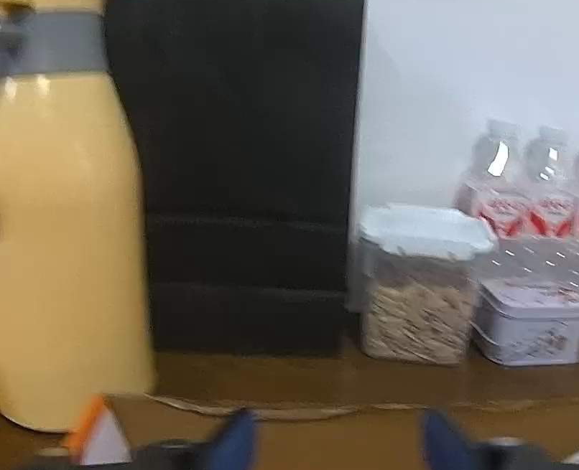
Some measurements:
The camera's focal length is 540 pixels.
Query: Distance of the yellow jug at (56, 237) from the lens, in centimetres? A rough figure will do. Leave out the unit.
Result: 32
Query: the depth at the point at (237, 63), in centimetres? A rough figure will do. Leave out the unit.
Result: 43
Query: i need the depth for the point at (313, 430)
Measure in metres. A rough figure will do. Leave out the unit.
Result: 0.29
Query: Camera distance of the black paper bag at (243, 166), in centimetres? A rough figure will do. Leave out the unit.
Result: 45
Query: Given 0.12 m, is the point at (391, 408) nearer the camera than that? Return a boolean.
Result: False
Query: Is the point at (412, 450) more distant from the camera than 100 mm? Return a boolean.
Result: True
